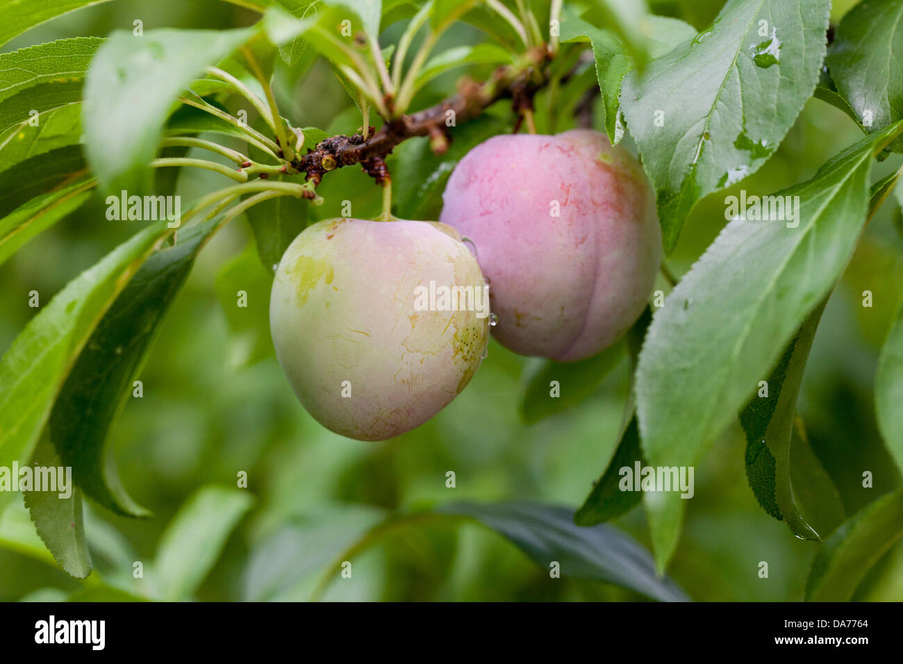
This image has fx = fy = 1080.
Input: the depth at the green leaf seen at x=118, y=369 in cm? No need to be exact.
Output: 22 cm.
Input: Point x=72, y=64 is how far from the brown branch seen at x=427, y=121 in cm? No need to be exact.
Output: 7 cm.
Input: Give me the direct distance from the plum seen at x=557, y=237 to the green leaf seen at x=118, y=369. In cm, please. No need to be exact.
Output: 10 cm.
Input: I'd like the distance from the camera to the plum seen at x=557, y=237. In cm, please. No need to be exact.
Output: 23 cm.
